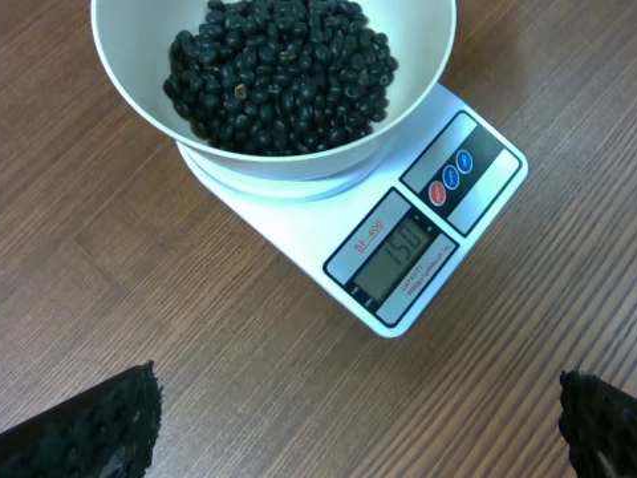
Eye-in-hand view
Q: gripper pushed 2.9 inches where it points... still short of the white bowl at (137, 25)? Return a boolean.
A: true
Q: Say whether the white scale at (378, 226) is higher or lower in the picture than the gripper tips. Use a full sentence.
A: The white scale at (378, 226) is higher in the picture.
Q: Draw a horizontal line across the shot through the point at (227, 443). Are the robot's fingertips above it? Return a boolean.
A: True.
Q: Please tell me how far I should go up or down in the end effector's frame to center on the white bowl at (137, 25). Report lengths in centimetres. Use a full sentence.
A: The up/down move of the end effector in its own frame that lines it up with the white bowl at (137, 25) is 7.5 centimetres up.
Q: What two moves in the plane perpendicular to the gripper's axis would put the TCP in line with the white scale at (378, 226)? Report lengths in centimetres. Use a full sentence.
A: The in-plane displacement from the gripper axis to the white scale at (378, 226) amounts to 0.6 centimetres right and 3.6 centimetres down.
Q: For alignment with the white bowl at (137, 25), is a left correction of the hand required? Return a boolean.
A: true
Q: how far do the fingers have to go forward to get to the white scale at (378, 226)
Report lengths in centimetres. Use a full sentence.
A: The white scale at (378, 226) lies ahead of the gripper tips, along the gripper axis, by 16.8 centimetres.
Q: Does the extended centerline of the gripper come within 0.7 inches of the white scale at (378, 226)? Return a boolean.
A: false
